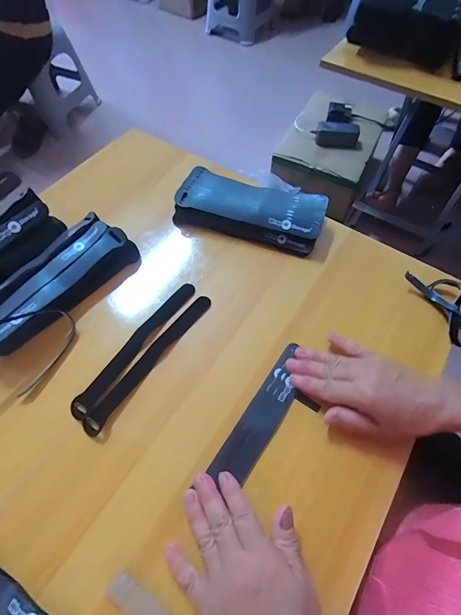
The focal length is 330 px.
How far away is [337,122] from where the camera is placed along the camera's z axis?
1.058 metres

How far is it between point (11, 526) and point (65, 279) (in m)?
0.246

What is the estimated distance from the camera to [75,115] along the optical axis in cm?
142.9

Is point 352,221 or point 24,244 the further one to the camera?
point 352,221

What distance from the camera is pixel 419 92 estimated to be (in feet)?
2.116

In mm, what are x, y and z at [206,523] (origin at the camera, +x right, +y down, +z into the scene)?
(-21, 189, 289)

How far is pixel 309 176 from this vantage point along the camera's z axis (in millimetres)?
1030

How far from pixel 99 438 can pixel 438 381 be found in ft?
1.106

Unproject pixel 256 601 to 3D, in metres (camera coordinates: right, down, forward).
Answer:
(0.019, 0.209, 0.235)

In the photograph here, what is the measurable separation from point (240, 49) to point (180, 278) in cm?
190.7

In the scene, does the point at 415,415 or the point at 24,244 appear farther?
the point at 24,244

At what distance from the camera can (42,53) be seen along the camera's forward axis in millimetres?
1259

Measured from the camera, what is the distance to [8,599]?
0.267 m

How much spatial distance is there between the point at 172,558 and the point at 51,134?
1608mm

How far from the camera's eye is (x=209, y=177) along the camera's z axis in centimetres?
47.7

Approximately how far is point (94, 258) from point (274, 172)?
2.689 ft

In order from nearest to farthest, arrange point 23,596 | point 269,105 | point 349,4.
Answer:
point 23,596 < point 269,105 < point 349,4

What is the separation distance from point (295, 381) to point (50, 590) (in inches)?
11.17

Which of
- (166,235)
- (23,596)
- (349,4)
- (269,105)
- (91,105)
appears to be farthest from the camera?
(349,4)

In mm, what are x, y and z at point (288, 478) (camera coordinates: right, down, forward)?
(60, 177, 342)

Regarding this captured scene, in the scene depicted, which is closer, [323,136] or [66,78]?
[323,136]

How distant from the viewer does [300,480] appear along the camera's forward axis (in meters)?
0.340

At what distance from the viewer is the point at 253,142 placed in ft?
5.383
